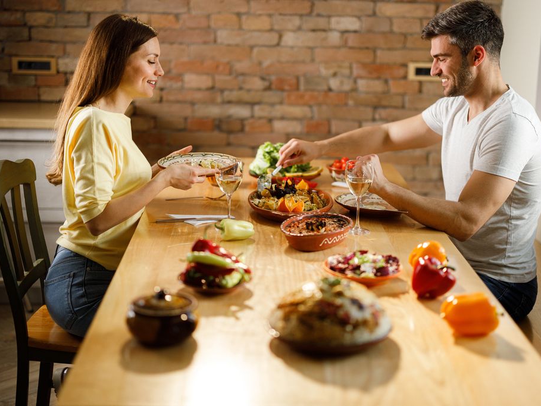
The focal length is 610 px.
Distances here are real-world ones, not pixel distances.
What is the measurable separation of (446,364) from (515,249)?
3.59 ft

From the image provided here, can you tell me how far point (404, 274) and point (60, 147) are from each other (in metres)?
1.22

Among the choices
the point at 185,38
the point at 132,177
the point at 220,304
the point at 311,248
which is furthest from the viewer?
the point at 185,38

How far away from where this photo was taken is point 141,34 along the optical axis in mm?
2090

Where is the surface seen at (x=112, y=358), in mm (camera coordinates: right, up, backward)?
(-285, -280, -1111)

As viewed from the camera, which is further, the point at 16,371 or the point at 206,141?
the point at 206,141

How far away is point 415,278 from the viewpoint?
4.43 ft

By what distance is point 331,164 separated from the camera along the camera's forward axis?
2.87 meters

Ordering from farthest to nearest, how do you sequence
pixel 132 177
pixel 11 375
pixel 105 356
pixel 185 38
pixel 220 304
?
pixel 185 38, pixel 11 375, pixel 132 177, pixel 220 304, pixel 105 356

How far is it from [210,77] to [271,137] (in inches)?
20.2

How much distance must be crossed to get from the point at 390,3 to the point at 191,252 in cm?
266

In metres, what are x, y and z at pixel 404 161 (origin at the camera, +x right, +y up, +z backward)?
(0.84, 0.26, -3.82)

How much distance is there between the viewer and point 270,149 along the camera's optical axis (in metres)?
2.64

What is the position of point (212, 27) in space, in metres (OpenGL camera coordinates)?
(-0.34, 1.03, -3.60)

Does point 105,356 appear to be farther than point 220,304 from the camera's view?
No

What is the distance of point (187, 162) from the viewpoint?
2.43m

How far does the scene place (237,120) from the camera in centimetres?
376

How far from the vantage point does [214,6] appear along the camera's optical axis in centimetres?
356

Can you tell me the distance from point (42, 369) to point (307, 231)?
944 millimetres

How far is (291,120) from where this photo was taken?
3750mm

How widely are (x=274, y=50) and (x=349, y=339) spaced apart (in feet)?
9.19

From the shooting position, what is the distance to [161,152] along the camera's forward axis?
3.81 meters

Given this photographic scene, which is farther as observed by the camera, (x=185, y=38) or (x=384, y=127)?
(x=185, y=38)
